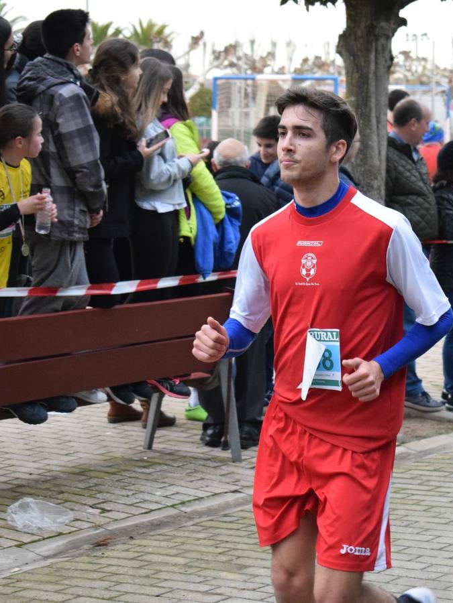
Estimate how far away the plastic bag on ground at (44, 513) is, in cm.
1147.3
